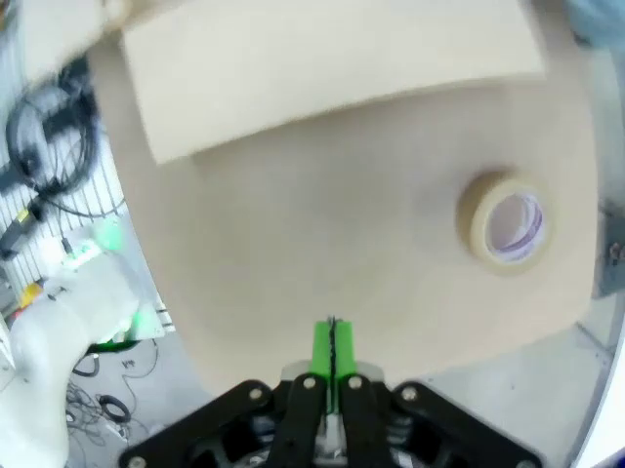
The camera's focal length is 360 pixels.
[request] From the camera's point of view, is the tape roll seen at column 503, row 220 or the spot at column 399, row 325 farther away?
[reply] the spot at column 399, row 325
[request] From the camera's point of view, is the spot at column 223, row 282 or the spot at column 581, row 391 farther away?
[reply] the spot at column 581, row 391
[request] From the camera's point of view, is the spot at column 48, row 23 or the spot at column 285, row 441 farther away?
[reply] the spot at column 48, row 23
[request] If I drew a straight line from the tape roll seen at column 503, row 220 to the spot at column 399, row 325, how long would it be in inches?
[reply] about 6.8 in
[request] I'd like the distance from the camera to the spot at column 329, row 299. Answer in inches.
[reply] about 16.3 in
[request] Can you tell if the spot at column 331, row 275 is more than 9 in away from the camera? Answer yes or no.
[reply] yes
